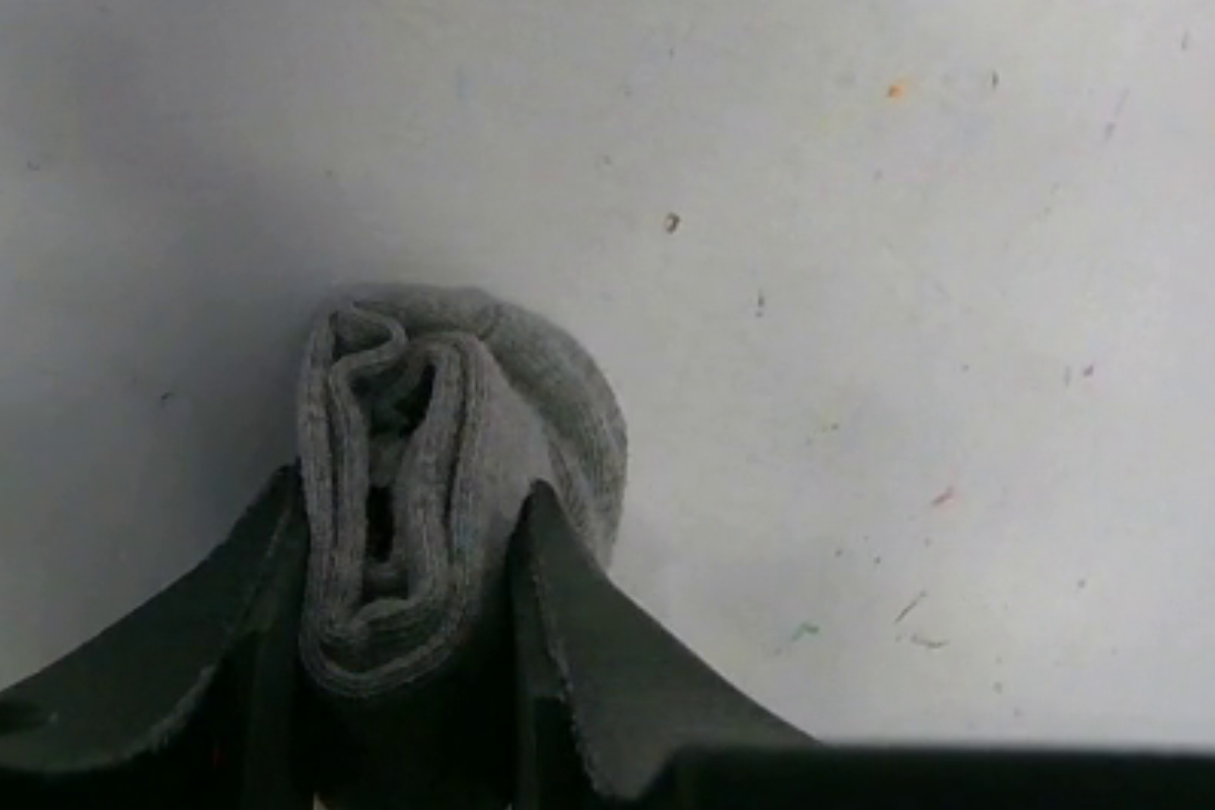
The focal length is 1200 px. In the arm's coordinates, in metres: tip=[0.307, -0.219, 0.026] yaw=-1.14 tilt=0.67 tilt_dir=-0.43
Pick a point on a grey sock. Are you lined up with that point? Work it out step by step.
Grey sock: at (449, 400)
Where the gripper would land if lowered vertically: (365, 440)
Error right in the picture ≈ 0.002 m
Error up in the picture ≈ 0.014 m
Picture right, in the arm's axes = (cos(yaw), sin(yaw)) = (cos(-1.14), sin(-1.14)) = (0.418, -0.909)
Picture up, in the arm's axes = (-sin(yaw), cos(yaw)) = (0.909, 0.418)
Move = error right × picture right + error up × picture up = 0.002 × (0.418, -0.909) + 0.014 × (0.909, 0.418) = (0.014, 0.004) m
New position = tip + move = (0.307, -0.219) + (0.014, 0.004) = (0.321, -0.215) m
Distance to move = √(0.014² + 0.004²) = 0.015 m
Lined up (within 0.02 m)? 0.015 < 0.02, so yes
